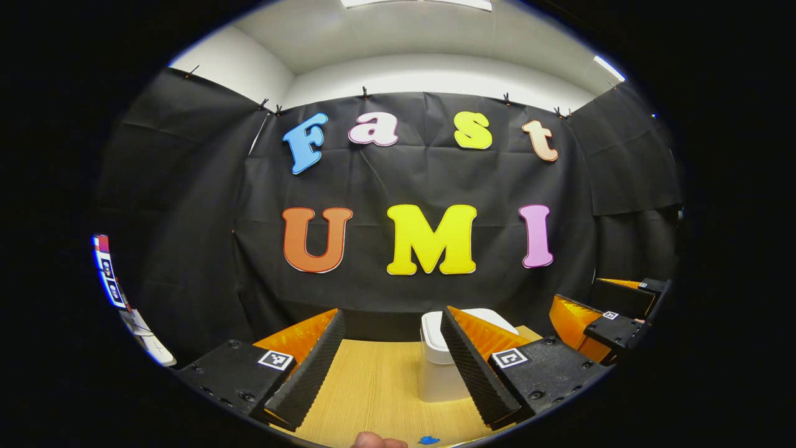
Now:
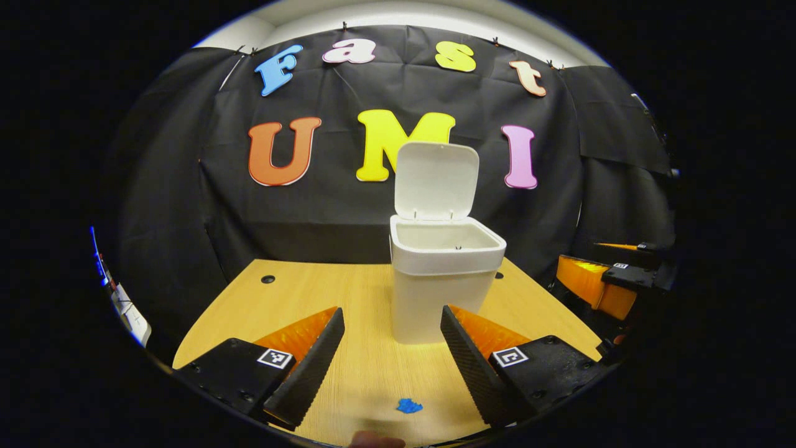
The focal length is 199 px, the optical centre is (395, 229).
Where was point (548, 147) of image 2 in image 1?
[563, 217]
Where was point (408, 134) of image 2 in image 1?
[434, 230]
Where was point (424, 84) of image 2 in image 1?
[446, 170]
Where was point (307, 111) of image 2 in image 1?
[338, 200]
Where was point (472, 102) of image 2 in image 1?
[491, 186]
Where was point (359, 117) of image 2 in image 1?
[388, 212]
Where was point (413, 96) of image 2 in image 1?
[437, 186]
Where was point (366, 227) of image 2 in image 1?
[397, 314]
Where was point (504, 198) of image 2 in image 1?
[523, 279]
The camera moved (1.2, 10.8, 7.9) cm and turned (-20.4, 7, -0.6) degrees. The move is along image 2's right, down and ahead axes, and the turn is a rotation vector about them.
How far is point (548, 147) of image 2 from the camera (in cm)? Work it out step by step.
Match in image 1: (563, 217)
Lens distortion: too large to triangulate
Estimated depth ~ 58.5 cm
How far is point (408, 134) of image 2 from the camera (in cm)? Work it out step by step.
Match in image 1: (434, 230)
Lens distortion: too large to triangulate
Estimated depth ~ 61.0 cm
